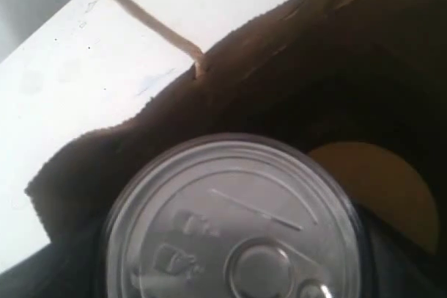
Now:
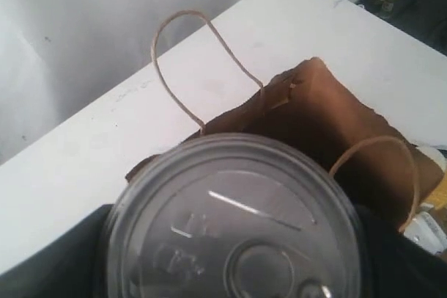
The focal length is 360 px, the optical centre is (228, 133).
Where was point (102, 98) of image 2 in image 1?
[65, 10]
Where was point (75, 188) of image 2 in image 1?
[45, 141]
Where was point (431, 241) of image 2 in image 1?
out of view
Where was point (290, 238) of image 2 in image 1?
moved
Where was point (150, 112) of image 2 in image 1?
[134, 26]
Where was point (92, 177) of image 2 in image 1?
[66, 124]
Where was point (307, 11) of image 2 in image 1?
out of view
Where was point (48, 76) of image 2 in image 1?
out of view
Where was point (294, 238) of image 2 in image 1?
moved
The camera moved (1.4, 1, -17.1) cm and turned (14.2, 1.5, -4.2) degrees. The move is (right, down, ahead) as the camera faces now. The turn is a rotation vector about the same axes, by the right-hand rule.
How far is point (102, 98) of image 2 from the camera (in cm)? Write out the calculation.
Match in image 1: (65, 10)
Lens distortion: small
Without the rotation = (65, 10) rotated by (-14.2, -1.5, 4.2) degrees = (69, 92)
Parallax in x = 69 - 102 = -33 px
Pixels from centre = 69 - 228 = -159 px
Depth = (focal length * move right - pixels from centre * move ahead) / parallax = (360 * 1.4 - (-159) * (-17.1)) / (-33) = (504 - 2718.9) / (-33) = -2214.9 / (-33) = 67.1 cm
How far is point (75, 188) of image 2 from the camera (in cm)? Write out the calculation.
Match in image 1: (45, 141)
Lens distortion: small
Without the rotation = (45, 141) rotated by (-14.2, -1.5, 4.2) degrees = (23, 219)
Parallax in x = 23 - 75 = -52 px
Pixels from centre = 23 - 228 = -205 px
Depth = (focal length * move right - pixels from centre * move ahead) / parallax = (360 * 1.4 - (-205) * (-17.1)) / (-52) = (504 - 3505.5) / (-52) = -3001.5 / (-52) = 57.7 cm
